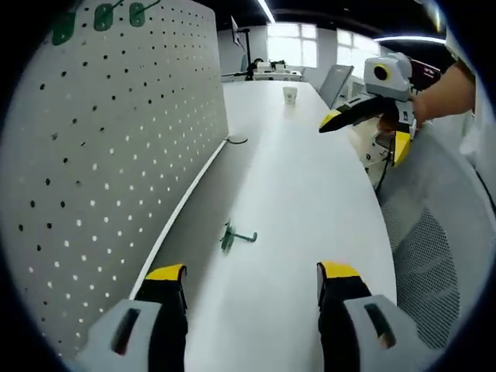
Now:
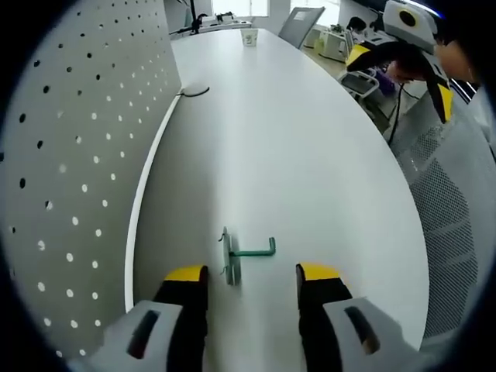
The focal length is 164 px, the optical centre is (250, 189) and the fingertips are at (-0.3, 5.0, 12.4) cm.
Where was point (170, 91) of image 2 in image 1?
[219, 135]
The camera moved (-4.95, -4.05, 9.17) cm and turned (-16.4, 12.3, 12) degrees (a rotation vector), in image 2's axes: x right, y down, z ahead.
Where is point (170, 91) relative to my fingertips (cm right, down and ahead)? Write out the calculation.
In image 1: (219, 135)
Lens distortion: too large to triangulate
Estimated depth ≈ 21.5 cm
Right of the camera ≈ -13.4 cm
Down from the camera ≈ -16.4 cm
From the fingertips = (right, down, depth) − fingertips = (-13.4, -16.4, 21.5) − (-0.3, 5.0, 12.4) = (-13.1, -21.4, 9.1) cm
Between the fingers? no
